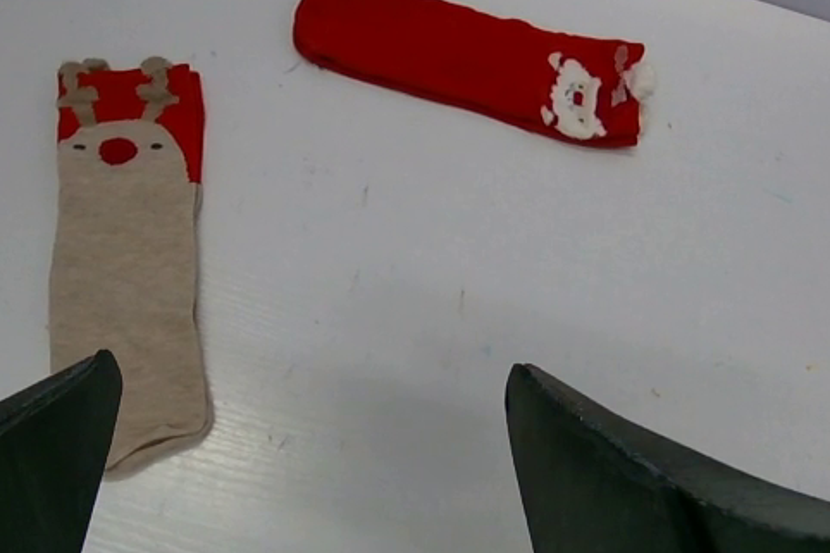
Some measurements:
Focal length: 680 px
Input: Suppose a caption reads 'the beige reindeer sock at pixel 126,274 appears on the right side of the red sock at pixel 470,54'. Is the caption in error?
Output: Yes.
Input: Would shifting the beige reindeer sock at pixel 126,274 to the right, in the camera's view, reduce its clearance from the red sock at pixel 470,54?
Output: Yes.
